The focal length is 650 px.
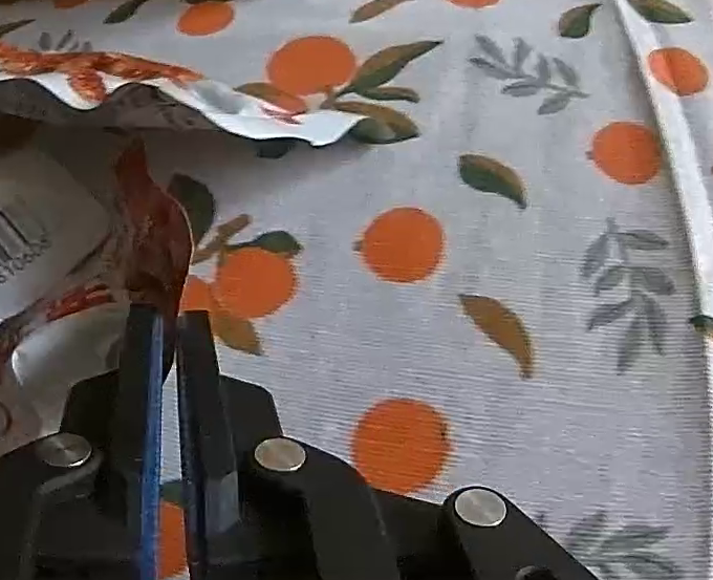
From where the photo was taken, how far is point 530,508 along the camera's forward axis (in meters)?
0.122

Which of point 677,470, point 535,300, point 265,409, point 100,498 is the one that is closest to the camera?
point 100,498

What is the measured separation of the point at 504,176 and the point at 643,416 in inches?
2.72

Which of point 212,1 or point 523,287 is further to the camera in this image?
point 212,1

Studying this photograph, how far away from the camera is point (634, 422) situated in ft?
0.418

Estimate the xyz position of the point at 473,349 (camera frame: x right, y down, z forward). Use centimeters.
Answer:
(2.6, 1.3, 14.0)

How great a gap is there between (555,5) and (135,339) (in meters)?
0.166

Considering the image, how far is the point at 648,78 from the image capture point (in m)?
0.171

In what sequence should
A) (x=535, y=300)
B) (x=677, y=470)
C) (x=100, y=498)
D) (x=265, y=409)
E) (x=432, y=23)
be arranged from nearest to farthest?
(x=100, y=498), (x=265, y=409), (x=677, y=470), (x=535, y=300), (x=432, y=23)

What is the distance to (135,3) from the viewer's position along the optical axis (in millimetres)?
214

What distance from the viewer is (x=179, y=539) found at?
0.124 m

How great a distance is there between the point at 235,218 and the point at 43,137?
0.071 m

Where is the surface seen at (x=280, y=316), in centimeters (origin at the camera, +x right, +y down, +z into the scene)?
(-1.7, 0.6, 14.8)

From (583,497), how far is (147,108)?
0.413ft

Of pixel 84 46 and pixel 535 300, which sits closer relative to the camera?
pixel 535 300

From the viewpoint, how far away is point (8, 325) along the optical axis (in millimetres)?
134

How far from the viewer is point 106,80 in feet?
0.436

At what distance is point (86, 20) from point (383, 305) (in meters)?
0.164

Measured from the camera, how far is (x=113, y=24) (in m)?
0.210

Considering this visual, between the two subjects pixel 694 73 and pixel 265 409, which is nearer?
pixel 265 409

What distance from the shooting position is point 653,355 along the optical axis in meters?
0.134

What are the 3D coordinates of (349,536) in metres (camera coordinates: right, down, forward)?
(0.001, 0.028, 0.071)

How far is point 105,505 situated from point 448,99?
141 mm
